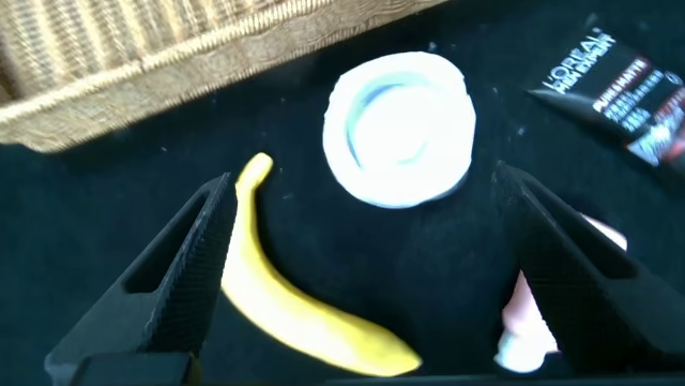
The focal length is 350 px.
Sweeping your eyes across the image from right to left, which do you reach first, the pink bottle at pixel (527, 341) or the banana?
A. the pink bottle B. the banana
A
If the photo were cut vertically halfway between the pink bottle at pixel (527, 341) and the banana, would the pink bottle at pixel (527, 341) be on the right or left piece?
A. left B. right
B
